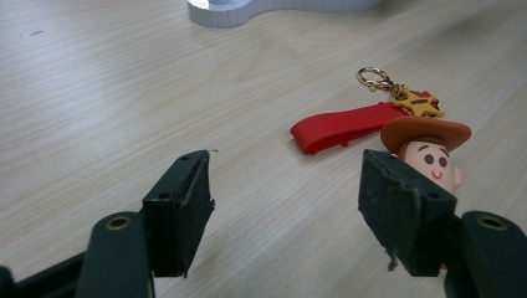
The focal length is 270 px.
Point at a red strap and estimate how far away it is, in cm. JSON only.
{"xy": [328, 129], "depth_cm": 14.9}
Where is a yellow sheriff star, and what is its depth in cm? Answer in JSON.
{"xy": [412, 102], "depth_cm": 17.2}
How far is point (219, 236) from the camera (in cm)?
12.2
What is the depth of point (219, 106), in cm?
17.7
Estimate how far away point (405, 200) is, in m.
0.071
